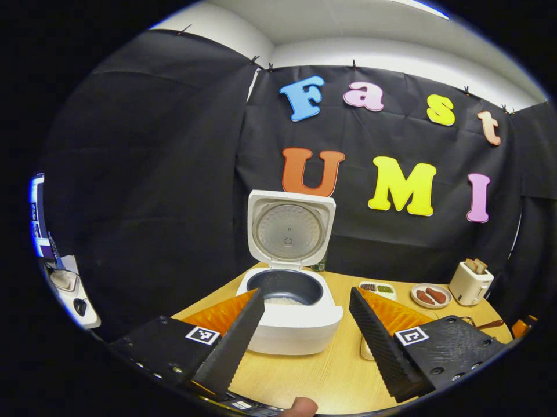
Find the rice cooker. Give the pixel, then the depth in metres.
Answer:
(292, 313), 0.283 metres

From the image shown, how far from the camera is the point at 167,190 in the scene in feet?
2.332

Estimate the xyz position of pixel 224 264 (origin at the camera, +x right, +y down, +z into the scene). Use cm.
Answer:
(-32.4, 35.9, 99.8)

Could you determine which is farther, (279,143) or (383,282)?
(279,143)

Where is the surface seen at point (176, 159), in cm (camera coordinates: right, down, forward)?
(-46.2, -24.0, 71.0)

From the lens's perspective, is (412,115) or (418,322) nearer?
(418,322)

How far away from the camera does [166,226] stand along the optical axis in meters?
0.728

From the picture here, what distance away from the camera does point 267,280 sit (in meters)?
0.481

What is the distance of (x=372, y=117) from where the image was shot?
29.18 inches

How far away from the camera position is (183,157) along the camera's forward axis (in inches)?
28.80

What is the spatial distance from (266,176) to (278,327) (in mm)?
806

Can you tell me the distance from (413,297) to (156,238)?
3.535ft

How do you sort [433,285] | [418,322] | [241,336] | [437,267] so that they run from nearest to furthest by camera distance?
[418,322], [241,336], [433,285], [437,267]

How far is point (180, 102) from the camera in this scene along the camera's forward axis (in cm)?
61.4

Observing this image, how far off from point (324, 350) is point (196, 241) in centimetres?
76.9

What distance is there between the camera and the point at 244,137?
95.5 centimetres

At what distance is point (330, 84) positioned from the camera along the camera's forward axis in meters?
0.804

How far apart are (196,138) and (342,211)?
2.600 feet
